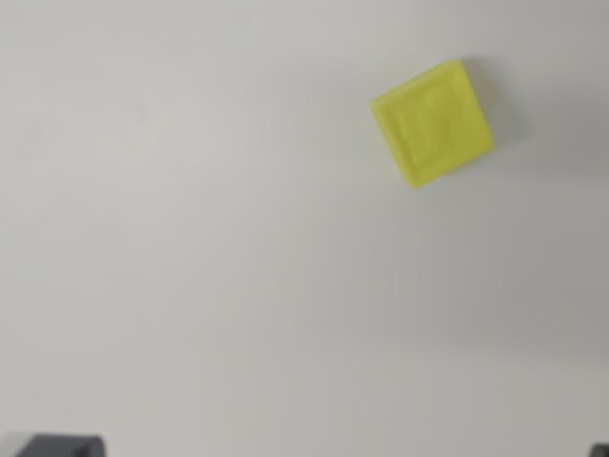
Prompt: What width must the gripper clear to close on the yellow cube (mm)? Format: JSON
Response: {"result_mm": 54}

